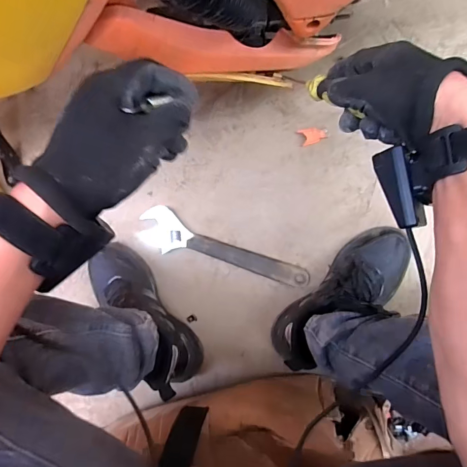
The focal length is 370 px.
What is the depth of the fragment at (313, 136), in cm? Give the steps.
Opposite edges: (297, 132), (327, 136)
Real span ~ 4.9 cm
Span in pixels = sqrt((327 - 297)**2 + (136 - 132)**2) = 30 px
Depth = focal length * real span / span in pixels = 370 * 4.9 / 30 = 60.4 cm
